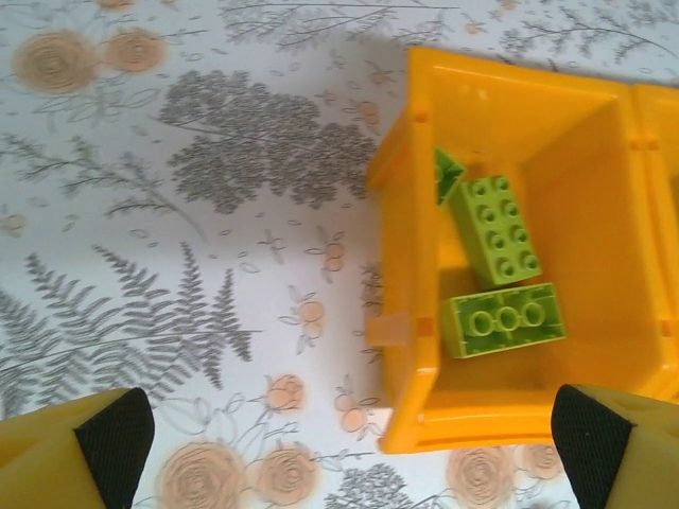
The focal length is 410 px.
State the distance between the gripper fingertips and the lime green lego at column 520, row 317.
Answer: Roughly 163 mm.
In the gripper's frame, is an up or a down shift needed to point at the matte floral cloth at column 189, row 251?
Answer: In gripper coordinates, pointing straight at the matte floral cloth at column 189, row 251 requires the gripper to move down.
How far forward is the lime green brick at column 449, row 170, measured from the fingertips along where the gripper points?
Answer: Roughly 165 mm.
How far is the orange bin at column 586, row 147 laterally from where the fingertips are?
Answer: Best guess: 128 mm to the right.
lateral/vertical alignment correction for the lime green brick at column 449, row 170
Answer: Move the gripper 58 mm to the right and 12 mm up.
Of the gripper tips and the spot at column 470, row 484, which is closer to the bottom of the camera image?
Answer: The spot at column 470, row 484 is nearer the bottom of the camera image than the gripper tips.
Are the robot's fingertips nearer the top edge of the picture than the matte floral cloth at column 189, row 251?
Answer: No.
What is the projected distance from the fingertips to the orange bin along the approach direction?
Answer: It's 155 mm.
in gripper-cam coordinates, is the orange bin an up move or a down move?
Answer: Up in the wrist-cam view.
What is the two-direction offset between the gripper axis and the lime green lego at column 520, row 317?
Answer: The alignment correction needed for the lime green lego at column 520, row 317 in the gripper's own frame is 95 mm to the right and 58 mm down.
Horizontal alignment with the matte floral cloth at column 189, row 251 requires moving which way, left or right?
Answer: Left for the matte floral cloth.
